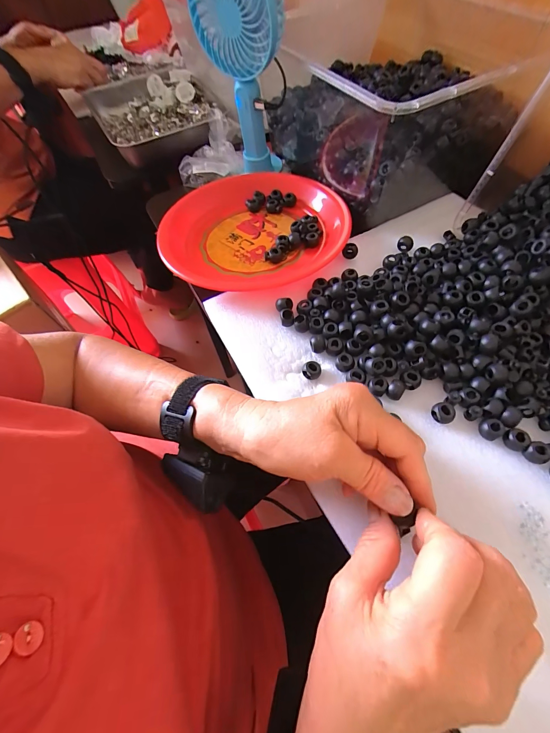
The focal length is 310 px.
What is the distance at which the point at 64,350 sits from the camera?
289 mm

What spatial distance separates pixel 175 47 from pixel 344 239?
1.999 feet

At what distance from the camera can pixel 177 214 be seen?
0.402 meters

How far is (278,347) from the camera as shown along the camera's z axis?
31.1cm

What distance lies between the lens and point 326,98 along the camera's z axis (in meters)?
0.408

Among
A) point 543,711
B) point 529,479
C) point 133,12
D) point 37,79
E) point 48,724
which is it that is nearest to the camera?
point 48,724

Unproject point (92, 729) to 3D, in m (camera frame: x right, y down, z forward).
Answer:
(-0.079, 0.158, 0.136)

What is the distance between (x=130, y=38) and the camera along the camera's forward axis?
0.628m

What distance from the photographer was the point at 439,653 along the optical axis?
0.127 metres

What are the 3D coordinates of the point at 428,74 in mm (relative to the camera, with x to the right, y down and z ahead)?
(215, -408, 436)

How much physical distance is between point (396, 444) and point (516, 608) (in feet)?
0.300

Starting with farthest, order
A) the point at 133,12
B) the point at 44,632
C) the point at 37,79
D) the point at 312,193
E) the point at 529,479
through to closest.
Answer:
the point at 133,12 → the point at 37,79 → the point at 312,193 → the point at 529,479 → the point at 44,632

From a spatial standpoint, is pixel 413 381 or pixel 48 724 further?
pixel 413 381

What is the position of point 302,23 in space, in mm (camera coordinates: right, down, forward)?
(38, -472, 428)

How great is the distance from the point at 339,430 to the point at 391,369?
117 millimetres

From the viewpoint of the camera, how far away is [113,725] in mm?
142

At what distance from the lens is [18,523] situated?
0.533 ft

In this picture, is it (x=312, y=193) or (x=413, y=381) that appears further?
(x=312, y=193)

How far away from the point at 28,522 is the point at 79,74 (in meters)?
0.757

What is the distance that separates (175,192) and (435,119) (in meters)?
0.363

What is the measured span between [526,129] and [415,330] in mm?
369

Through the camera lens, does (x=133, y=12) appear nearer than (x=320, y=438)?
No

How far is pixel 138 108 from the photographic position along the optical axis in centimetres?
56.3
